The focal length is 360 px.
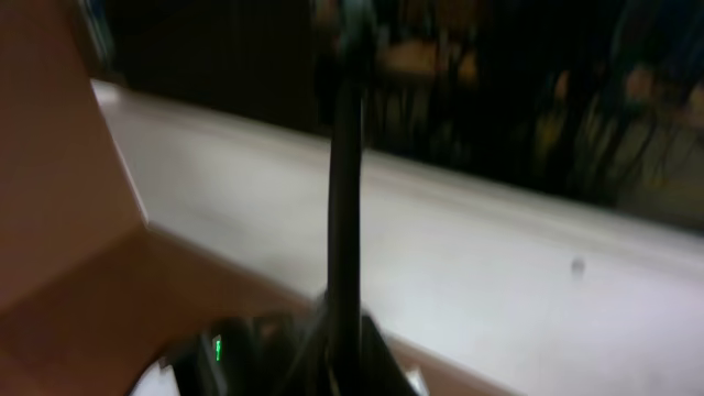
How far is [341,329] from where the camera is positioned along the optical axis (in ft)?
0.244

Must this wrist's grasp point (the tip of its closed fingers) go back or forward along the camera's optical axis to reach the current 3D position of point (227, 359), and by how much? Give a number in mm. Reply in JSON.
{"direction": "forward", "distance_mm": 173}

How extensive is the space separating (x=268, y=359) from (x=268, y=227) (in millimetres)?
515

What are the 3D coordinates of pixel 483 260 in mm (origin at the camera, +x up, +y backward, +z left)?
(-96, -549, -207)

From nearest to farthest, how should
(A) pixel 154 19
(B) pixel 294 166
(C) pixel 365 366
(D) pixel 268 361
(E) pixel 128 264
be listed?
(C) pixel 365 366 < (D) pixel 268 361 < (B) pixel 294 166 < (A) pixel 154 19 < (E) pixel 128 264

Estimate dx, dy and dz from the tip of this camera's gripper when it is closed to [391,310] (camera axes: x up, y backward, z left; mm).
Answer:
(-193, -623, -85)

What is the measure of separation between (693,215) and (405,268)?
39.6 cm

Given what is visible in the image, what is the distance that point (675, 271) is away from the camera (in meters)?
0.425

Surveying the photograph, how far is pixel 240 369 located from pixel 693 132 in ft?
1.831

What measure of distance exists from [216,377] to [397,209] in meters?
0.386

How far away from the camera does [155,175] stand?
0.916 m

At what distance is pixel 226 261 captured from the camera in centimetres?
93.4

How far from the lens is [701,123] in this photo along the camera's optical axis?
0.420m

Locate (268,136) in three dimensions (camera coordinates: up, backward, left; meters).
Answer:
(0.115, -0.677, 0.151)

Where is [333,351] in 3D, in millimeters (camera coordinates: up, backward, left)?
(-30, -71, 3)

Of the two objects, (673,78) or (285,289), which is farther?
(285,289)

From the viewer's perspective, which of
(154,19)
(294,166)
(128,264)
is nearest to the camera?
(294,166)

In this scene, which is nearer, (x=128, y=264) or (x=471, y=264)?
(x=471, y=264)

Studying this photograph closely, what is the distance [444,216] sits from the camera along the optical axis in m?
0.544

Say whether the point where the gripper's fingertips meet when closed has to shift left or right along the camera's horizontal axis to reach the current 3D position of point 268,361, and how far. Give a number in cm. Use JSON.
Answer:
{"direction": "left", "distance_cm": 6.4}

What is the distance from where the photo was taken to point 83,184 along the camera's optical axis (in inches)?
34.28

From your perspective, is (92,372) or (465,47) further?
(92,372)

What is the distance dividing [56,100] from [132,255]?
1.343 ft

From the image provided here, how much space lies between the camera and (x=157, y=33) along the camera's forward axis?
836 millimetres

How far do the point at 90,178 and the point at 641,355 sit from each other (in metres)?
1.156

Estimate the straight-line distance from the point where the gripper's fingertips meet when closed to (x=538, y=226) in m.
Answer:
0.468

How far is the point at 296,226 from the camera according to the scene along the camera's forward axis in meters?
0.733
